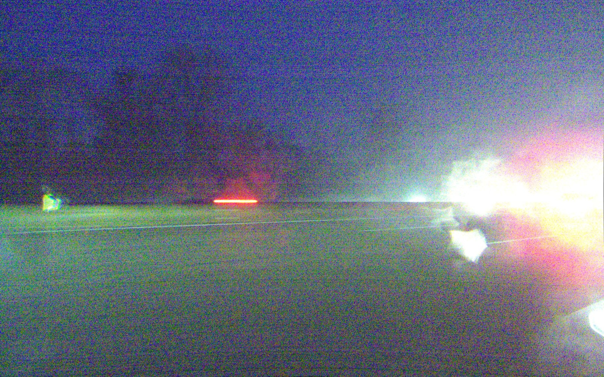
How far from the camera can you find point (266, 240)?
8901mm

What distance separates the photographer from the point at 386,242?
28.8 feet

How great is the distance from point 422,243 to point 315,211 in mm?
8281

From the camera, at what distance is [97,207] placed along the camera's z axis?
11615 millimetres

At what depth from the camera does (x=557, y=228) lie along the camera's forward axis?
512 inches

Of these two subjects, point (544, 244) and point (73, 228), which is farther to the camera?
point (73, 228)

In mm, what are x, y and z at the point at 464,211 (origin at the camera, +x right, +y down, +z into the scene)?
(11402, 1426, 22015)

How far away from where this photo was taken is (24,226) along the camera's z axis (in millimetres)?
10380

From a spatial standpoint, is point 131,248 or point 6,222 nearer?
point 131,248

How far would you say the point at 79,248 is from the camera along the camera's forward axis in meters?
7.32

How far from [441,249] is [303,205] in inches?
353

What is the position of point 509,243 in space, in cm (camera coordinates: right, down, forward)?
(590, 147, 891)

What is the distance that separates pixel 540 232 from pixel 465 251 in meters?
6.10

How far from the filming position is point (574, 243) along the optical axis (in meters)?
9.04

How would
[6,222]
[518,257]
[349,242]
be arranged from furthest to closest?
[6,222] > [349,242] > [518,257]

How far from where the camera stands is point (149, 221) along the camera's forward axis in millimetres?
12321

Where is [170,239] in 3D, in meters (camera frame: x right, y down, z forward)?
(-3.75, 1.31, 8.66)

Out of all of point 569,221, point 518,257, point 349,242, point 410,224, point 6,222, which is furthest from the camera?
point 569,221

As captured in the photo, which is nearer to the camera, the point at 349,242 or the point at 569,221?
the point at 349,242

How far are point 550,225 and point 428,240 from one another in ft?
27.8

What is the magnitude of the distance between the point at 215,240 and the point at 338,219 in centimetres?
722

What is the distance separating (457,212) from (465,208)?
5.61ft

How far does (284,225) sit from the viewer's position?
12331 mm
